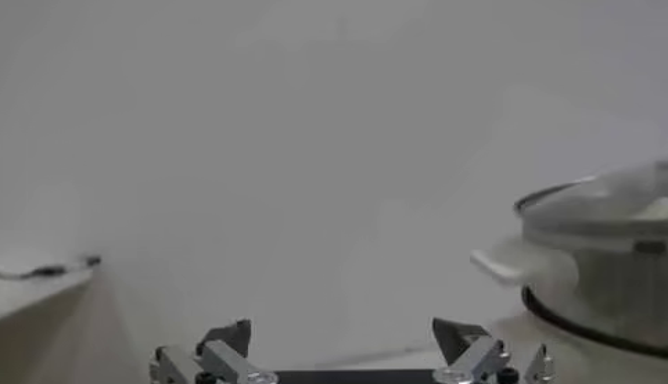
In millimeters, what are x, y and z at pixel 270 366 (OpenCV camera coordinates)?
(-91, 252, 640)

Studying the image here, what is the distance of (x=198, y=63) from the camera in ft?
2.05

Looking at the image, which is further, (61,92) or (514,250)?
(61,92)

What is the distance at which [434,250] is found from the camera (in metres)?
0.64

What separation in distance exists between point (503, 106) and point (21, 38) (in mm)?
665

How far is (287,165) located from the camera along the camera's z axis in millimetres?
633

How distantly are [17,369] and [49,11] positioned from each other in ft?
1.66

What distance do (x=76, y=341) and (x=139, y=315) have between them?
100 millimetres

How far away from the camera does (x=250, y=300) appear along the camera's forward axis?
0.64 metres

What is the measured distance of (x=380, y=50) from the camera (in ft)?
2.07

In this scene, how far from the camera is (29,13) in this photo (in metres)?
0.61

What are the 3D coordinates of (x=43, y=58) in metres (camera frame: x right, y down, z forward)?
(-0.398, -0.182, 0.617)

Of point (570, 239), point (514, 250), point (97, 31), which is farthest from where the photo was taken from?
point (97, 31)

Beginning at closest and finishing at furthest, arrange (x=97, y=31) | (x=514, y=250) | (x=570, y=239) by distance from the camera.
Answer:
(x=570, y=239), (x=514, y=250), (x=97, y=31)

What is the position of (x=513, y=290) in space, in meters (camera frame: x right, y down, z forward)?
(0.257, 0.141, 0.651)

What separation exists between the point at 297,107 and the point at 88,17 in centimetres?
30.8

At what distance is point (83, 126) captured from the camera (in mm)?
622

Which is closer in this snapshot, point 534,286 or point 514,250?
point 534,286

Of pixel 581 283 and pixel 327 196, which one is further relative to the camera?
pixel 327 196

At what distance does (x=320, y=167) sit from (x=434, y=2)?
268 mm

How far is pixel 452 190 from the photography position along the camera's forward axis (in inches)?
25.23

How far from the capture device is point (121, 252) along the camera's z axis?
2.064 feet

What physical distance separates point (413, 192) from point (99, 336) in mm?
494
